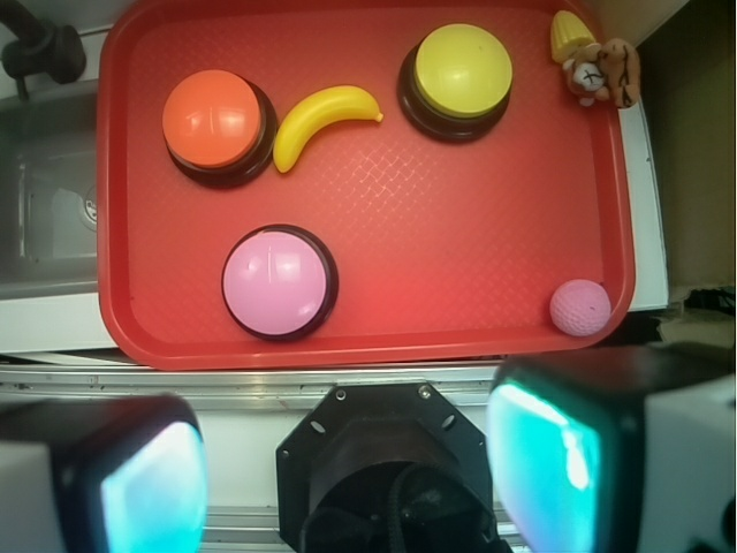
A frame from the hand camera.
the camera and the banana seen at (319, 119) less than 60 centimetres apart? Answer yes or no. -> Yes
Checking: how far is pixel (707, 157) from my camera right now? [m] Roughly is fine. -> Pixel (707, 157) sits about 0.25 metres away.
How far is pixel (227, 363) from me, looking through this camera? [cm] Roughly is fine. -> I'd say 28 centimetres.
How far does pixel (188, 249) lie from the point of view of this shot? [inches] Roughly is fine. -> Somewhere near 11 inches.
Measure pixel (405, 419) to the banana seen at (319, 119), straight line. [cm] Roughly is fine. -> Close to 22 centimetres.
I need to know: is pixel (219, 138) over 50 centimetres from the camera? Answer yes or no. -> No
